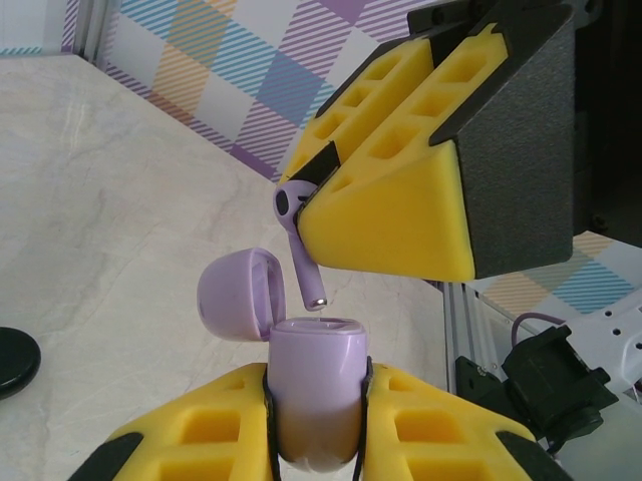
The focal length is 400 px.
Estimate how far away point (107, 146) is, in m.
0.49
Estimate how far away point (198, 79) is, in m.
0.67
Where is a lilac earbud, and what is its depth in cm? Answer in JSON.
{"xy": [291, 194], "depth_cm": 9.3}
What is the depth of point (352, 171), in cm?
8.8
